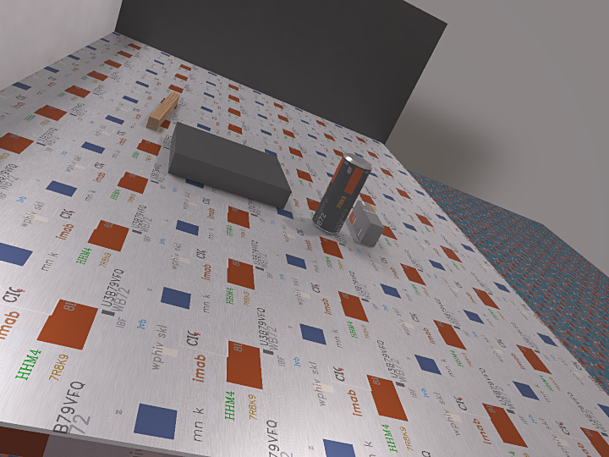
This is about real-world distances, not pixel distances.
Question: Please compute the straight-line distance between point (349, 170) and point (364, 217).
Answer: 122 mm

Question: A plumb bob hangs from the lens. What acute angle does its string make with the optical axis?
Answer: 68°

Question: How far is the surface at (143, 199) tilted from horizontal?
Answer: 0°

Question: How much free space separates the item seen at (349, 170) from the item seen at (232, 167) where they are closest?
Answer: 52 mm

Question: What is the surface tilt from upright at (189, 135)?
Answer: 90°

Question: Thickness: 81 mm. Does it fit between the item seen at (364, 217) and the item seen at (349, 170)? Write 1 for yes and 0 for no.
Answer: 0

